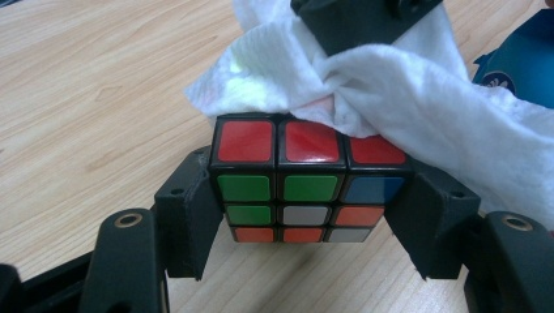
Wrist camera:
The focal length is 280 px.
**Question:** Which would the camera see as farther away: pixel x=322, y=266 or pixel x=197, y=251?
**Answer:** pixel x=322, y=266

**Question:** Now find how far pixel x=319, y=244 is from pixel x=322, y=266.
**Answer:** 0.4in

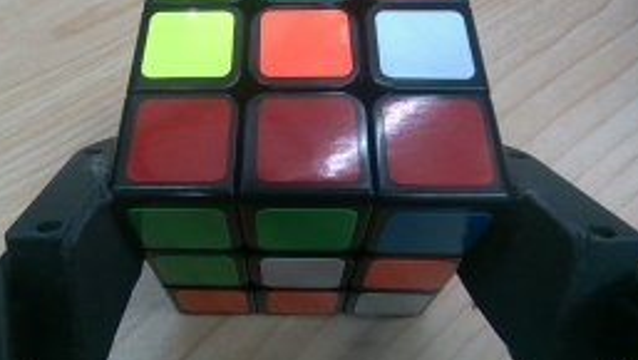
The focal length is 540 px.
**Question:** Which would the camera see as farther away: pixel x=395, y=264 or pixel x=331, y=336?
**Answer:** pixel x=331, y=336

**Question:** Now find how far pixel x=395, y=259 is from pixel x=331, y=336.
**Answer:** 1.6in

